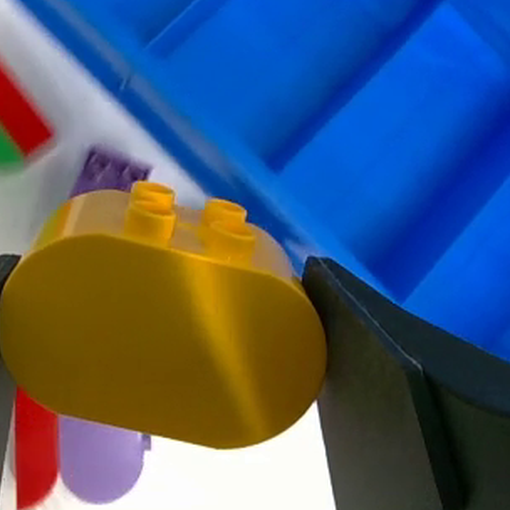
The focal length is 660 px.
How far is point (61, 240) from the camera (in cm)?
11.8
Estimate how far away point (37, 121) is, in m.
0.31
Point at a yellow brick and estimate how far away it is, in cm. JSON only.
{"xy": [165, 354], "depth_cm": 12.1}
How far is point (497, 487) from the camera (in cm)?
6.1
